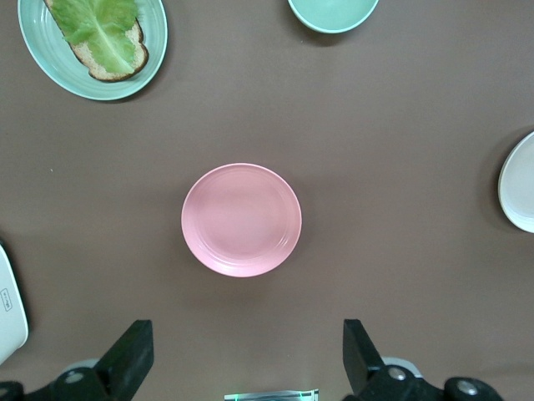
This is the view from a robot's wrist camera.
Is the pink plate at pixel <242, 219> to the gripper's left or to its right?
[a] right [b] left
b
How far away does the pink plate at pixel <242, 219> sit from the point where this was shot?
[a] 55.8 cm [b] 38.9 cm
a
